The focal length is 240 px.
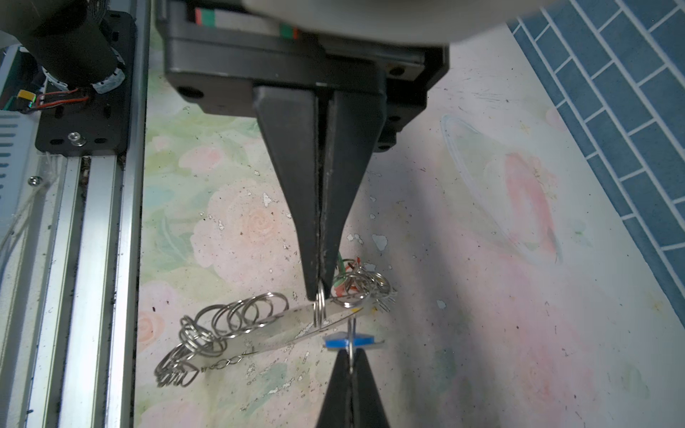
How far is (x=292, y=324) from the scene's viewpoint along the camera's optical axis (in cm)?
24.2

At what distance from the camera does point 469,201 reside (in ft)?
1.159

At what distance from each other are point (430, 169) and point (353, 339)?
0.310 m

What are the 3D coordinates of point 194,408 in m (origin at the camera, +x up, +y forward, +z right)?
(-0.146, 0.202, -0.130)

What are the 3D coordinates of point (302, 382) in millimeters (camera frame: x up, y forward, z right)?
(-140, 226, -44)

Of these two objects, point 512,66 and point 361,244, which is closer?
point 361,244

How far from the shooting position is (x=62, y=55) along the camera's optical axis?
22.4 cm

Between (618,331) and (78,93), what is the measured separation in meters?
0.720

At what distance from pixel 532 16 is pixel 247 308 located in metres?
0.795

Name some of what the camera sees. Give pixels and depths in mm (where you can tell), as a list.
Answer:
- rail [100,258]: 224 mm
- keyring [245,315]

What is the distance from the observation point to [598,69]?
454mm

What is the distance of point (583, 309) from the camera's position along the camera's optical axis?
1.105 feet

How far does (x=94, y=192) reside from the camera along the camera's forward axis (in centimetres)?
24.1

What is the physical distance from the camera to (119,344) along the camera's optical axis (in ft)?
0.675

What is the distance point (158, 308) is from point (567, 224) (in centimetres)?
55.6

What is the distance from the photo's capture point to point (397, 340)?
26.1 centimetres

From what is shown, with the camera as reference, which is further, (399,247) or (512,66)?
(512,66)

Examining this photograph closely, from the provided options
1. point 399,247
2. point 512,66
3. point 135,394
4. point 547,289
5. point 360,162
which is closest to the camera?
point 360,162
